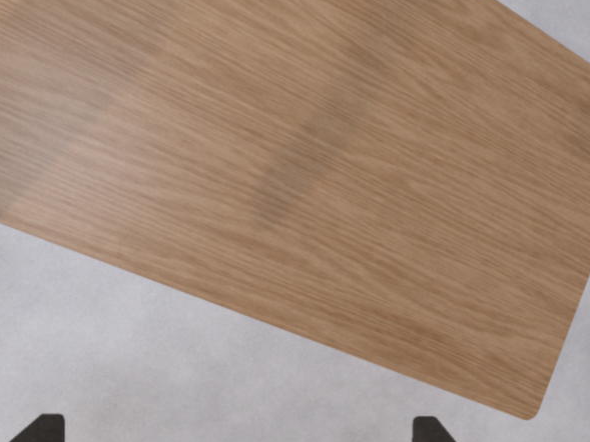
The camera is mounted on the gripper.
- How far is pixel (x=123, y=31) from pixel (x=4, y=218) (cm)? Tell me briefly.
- 9.2 centimetres or so.
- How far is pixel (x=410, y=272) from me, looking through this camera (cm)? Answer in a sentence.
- The depth is 24.0 centimetres.
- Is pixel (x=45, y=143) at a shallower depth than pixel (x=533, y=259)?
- Yes.
